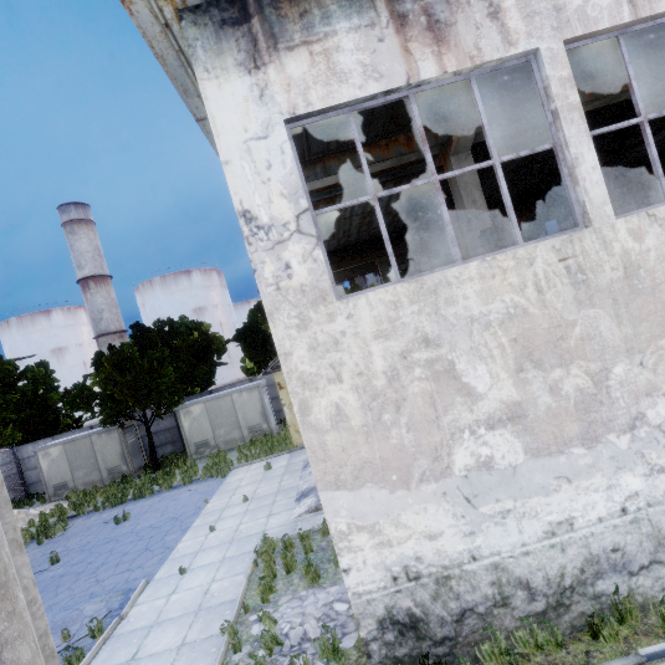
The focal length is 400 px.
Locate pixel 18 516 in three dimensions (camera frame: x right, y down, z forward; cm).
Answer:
(-1639, 962, 2084)

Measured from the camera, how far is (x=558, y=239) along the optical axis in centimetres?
556

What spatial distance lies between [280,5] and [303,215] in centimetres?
296

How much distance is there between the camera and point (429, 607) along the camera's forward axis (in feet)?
18.0

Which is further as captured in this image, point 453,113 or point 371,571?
point 453,113

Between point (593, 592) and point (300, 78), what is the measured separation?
27.1ft

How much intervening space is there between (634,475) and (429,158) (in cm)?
533

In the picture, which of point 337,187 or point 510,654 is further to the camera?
point 337,187

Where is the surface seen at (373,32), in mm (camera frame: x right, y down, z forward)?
(578, -4187, 5585)

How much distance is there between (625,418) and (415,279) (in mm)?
3537

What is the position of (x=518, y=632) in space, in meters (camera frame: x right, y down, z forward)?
(2.58, 4.14, 5.44)

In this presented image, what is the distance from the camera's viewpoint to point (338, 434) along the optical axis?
551 cm

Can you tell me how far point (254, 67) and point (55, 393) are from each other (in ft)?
129

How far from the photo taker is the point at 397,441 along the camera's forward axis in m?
5.51

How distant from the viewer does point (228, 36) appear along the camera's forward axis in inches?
219

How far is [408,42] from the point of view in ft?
18.3

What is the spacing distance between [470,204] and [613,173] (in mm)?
22140

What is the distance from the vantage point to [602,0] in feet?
18.4

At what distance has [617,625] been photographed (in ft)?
17.2

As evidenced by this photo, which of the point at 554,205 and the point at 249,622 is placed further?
the point at 554,205

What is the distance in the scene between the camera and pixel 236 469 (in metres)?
19.6

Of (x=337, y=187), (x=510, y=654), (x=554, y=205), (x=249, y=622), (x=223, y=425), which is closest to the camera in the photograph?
(x=510, y=654)

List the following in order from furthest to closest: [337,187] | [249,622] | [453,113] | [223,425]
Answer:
[223,425] > [337,187] > [453,113] > [249,622]
